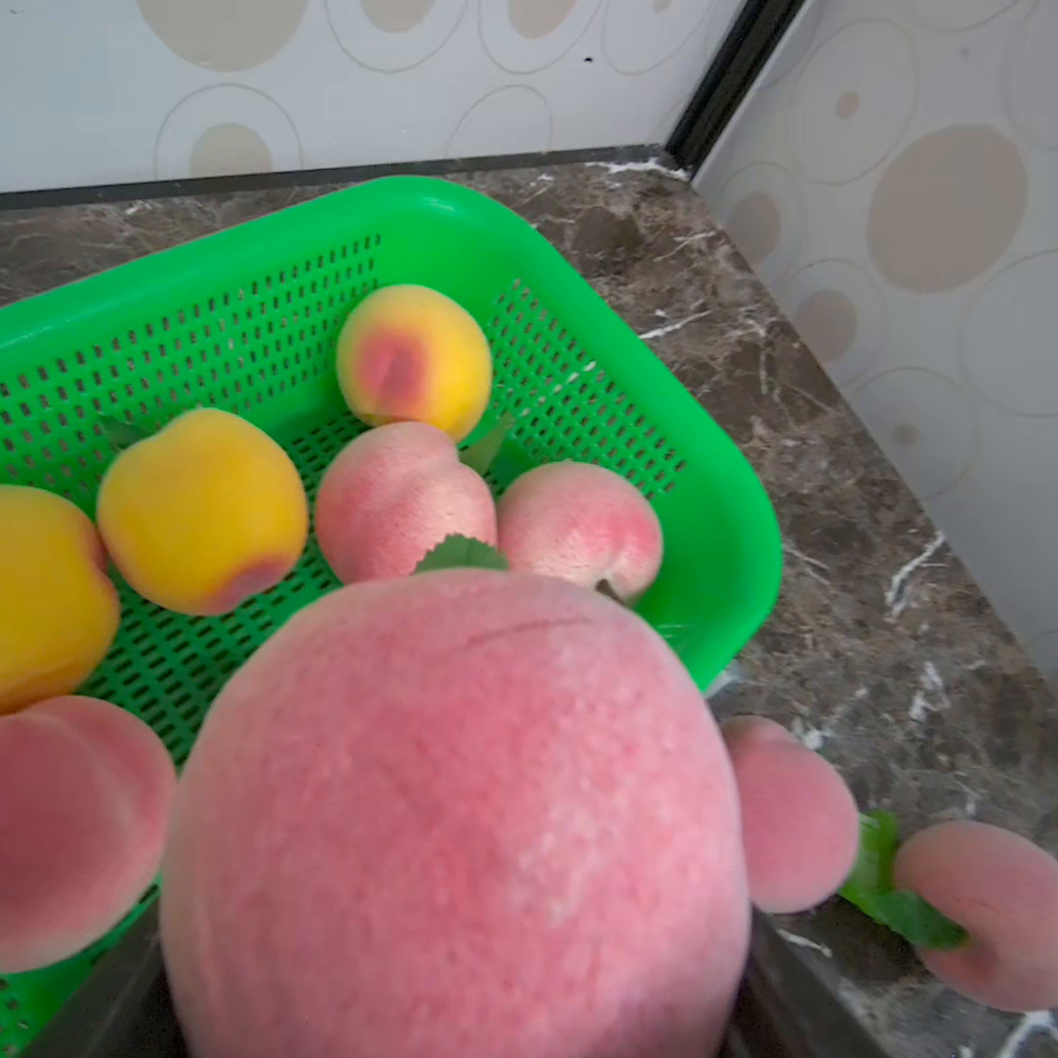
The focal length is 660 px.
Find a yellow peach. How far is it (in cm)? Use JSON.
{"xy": [202, 509], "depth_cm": 25.2}
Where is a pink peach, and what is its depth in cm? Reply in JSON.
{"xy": [26, 815], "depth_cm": 18.8}
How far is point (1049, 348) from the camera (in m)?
0.455
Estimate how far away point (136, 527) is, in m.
0.250
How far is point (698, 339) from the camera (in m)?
0.495
